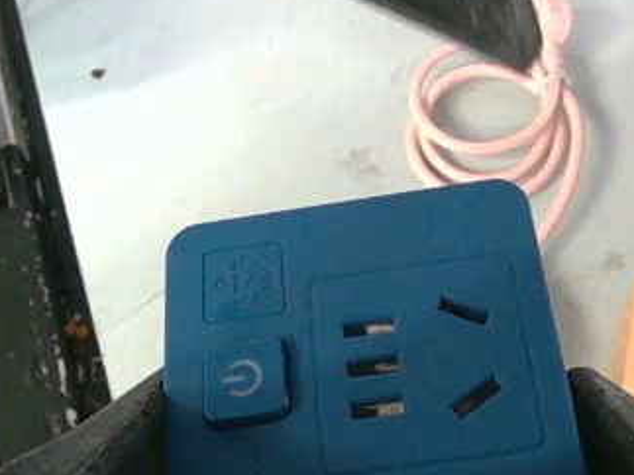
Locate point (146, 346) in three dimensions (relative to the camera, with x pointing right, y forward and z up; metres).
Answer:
(-0.088, 0.444, -0.057)

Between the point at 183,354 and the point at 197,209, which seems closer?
the point at 183,354

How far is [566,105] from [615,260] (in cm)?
9.2

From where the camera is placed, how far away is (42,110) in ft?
1.728

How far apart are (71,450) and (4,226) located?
40.6cm

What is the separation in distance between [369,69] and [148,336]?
20.4 cm

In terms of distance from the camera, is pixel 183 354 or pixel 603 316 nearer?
pixel 183 354

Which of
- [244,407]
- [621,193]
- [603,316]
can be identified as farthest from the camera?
[621,193]

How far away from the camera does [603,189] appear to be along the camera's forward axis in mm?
454

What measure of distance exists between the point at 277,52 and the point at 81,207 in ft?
0.491

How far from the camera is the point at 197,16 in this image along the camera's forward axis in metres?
0.547

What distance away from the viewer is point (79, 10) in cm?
56.1

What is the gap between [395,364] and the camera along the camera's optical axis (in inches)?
4.80

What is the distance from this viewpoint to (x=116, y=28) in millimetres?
550

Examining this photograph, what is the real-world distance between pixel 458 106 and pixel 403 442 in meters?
0.397

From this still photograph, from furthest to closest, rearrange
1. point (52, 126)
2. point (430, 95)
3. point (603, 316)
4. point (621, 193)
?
1. point (52, 126)
2. point (430, 95)
3. point (621, 193)
4. point (603, 316)

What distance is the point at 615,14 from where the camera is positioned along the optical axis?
0.510m

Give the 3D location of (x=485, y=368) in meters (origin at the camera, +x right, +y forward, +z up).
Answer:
(0.024, 0.117, -0.018)

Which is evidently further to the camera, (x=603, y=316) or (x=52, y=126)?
(x=52, y=126)

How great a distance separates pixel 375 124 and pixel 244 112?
0.078 metres

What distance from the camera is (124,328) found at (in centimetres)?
45.0

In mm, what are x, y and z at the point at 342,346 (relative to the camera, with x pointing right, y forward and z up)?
(4, 123, -16)

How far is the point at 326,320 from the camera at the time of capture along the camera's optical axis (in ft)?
0.411
